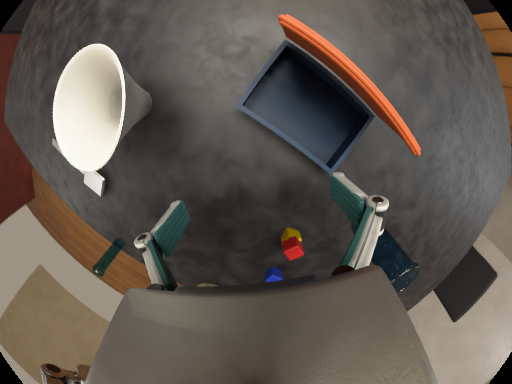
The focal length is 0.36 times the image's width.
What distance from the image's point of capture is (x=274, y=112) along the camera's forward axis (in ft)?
0.614

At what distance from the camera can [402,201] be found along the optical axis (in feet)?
0.779

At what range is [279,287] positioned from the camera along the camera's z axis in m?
0.049

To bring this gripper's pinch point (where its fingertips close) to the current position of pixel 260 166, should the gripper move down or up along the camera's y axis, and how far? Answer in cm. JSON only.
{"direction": "up", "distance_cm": 3.6}

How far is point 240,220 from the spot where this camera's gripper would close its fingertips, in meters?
0.088

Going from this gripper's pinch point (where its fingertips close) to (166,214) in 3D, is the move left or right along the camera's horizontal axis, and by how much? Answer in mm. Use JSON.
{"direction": "left", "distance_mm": 79}

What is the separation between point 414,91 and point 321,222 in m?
0.249

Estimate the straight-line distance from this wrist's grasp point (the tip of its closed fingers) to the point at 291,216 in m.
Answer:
0.094

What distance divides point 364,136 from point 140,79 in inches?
11.64

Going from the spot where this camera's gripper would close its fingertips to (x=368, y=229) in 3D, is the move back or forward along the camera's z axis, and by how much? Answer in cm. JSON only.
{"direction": "back", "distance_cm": 8.8}

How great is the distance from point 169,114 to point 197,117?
0.122ft

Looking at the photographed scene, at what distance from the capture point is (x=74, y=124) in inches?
4.43

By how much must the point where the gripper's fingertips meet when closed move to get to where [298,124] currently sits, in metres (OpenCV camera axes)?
(0.048, -0.082, 0.020)

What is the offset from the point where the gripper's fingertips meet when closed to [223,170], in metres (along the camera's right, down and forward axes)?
(-0.040, -0.032, 0.047)

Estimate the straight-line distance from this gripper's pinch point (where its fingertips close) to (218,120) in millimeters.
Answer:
99

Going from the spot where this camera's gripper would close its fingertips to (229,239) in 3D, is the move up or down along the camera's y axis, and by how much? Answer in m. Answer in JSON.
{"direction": "down", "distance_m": 0.066}

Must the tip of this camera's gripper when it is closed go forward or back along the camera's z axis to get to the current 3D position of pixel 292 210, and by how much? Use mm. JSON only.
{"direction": "forward", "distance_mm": 71}

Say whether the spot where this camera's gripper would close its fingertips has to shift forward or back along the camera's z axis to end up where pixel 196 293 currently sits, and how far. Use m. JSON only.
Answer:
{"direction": "back", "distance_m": 0.121}

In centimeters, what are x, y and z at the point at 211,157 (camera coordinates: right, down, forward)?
(-5.4, -4.2, 21.3)

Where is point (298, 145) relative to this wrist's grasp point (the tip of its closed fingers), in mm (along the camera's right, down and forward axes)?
(45, -55, 12)
